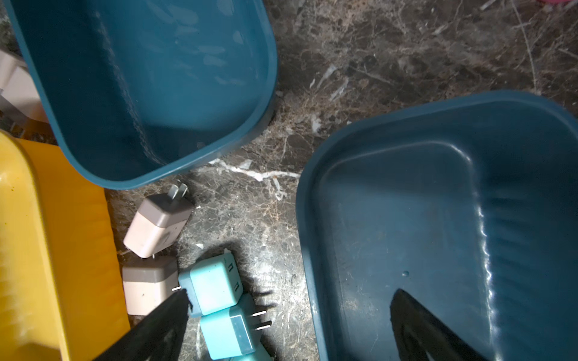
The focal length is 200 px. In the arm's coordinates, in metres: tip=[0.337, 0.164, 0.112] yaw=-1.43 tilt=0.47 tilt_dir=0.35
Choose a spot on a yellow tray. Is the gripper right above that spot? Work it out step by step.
Yellow tray: at (63, 309)
Spot straight below the gripper: (298, 239)
Gap right in the image ≈ -0.179 m
Gap up in the image ≈ -0.041 m
Image right, in the arm's axes = (cos(yaw), sin(yaw)) = (cos(-1.43), sin(-1.43)) = (0.140, -0.990)
Image up, in the arm's axes = (-sin(yaw), cos(yaw)) = (0.990, 0.140)
Move = gap right × image right + gap up × image up = -0.179 × (0.140, -0.990) + (-0.041) × (0.990, 0.140) = (-0.066, 0.171) m
Target = tip + move = (0.337, 0.164) + (-0.066, 0.171) = (0.271, 0.335) m
Distance to move = √((-0.066)² + 0.171²) = 0.183 m
Lined up (within 0.02 m)? 0.183 ≥ 0.02, so no
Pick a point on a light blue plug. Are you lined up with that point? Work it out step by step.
Light blue plug: at (209, 280)
Spot straight below the gripper: (298, 239)
Gap right in the image ≈ -0.077 m
Gap up in the image ≈ -0.030 m
Image right, in the arm's axes = (cos(yaw), sin(yaw)) = (cos(-1.43), sin(-1.43)) = (0.140, -0.990)
Image up, in the arm's axes = (-sin(yaw), cos(yaw)) = (0.990, 0.140)
Move = gap right × image right + gap up × image up = -0.077 × (0.140, -0.990) + (-0.030) × (0.990, 0.140) = (-0.040, 0.072) m
Target = tip + move = (0.337, 0.164) + (-0.040, 0.072) = (0.297, 0.236) m
Distance to move = √((-0.040)² + 0.072²) = 0.082 m
Lined up (within 0.02 m)? 0.082 ≥ 0.02, so no
